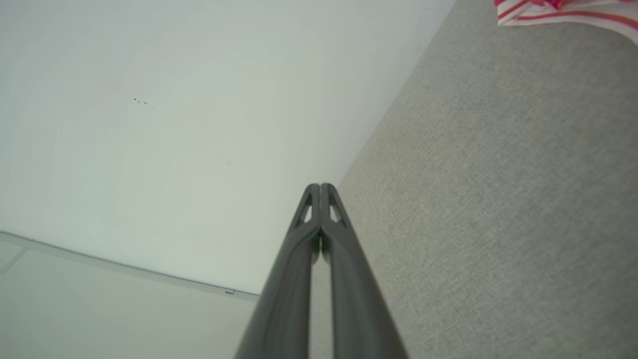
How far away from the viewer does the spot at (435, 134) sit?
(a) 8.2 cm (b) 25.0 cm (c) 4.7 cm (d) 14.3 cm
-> b
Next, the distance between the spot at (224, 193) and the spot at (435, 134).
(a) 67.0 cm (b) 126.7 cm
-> a
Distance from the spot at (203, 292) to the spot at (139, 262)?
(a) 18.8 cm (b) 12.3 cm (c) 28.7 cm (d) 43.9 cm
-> c
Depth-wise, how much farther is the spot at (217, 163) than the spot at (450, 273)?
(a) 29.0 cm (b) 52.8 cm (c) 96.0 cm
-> b
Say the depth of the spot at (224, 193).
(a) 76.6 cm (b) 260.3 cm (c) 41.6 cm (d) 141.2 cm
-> a
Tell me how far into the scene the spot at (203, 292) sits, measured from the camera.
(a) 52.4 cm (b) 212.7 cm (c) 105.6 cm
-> c
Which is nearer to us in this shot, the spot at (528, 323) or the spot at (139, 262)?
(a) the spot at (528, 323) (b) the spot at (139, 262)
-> a
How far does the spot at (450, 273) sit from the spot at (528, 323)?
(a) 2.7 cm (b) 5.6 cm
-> b
